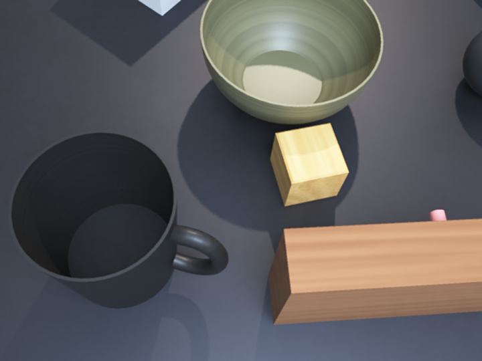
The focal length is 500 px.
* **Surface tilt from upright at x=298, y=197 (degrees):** 0
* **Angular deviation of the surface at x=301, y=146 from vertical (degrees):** 90
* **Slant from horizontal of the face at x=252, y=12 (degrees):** 59
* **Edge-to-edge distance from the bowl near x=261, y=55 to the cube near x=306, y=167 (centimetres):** 0.4
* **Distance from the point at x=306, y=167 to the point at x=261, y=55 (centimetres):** 12.3
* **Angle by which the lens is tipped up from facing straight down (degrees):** 26
